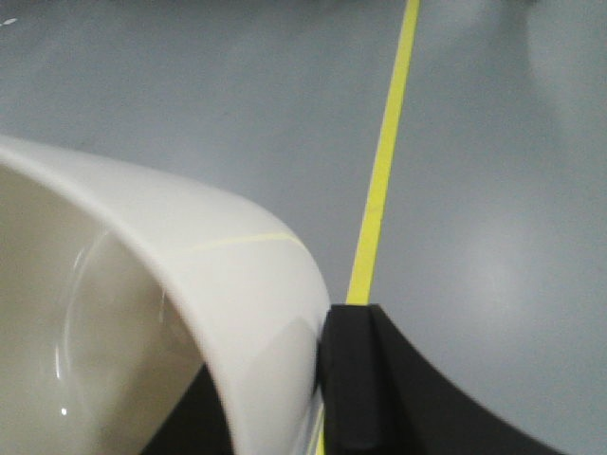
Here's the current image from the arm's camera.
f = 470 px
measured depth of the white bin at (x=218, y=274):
0.09 metres
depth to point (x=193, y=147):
1.75 metres
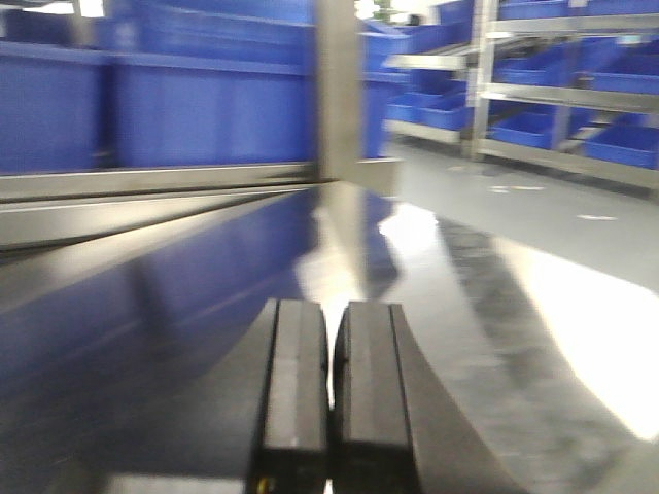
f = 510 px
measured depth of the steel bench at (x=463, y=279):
0.47 metres
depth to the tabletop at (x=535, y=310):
0.41 metres
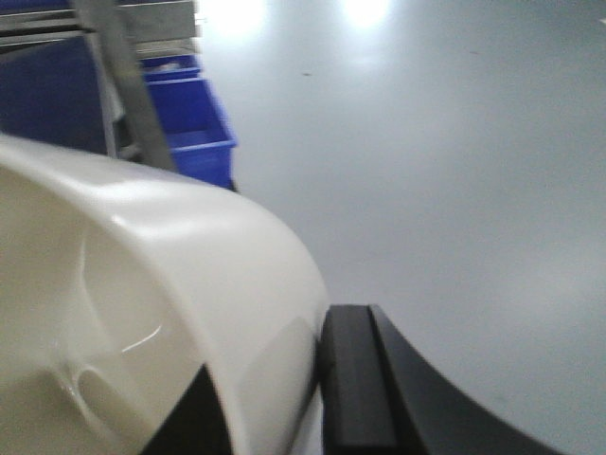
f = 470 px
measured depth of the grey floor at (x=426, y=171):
1.61 metres
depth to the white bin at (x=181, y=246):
0.09 metres
